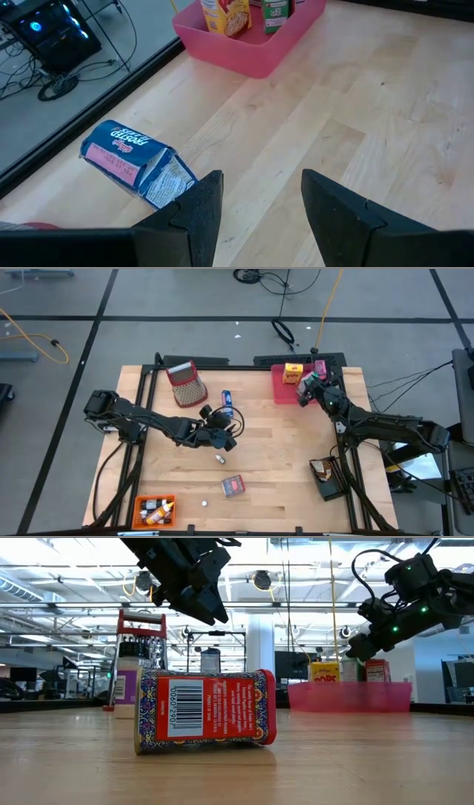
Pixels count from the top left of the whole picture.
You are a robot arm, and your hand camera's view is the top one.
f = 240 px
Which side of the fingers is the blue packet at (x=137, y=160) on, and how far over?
Left by 3.2 in
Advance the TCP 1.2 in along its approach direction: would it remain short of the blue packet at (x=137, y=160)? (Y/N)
Y
